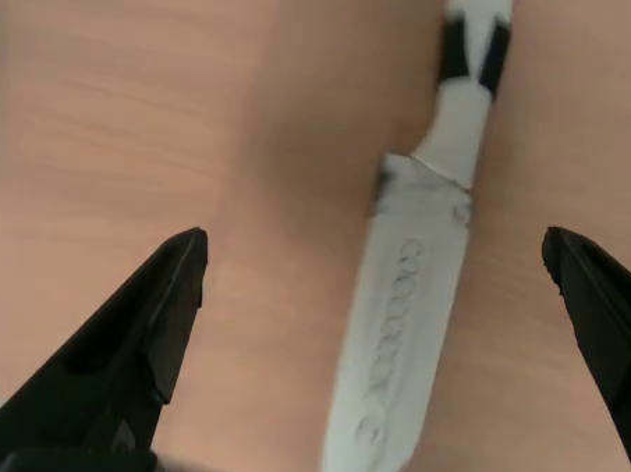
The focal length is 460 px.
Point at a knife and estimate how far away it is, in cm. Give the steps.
Pixel: (410, 269)
Edges: (369, 234), (463, 254)
Size in the image = sqrt((463 - 369)^2 + (254 - 234)^2) = 96 px
Actual size: about 4.3 cm
Distance from the camera = focal length * actual size / size in the image = 460 * 4.3 / 96 = 20.6 cm
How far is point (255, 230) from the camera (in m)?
0.217
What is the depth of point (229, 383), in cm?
20.9
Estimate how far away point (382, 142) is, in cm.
22.0
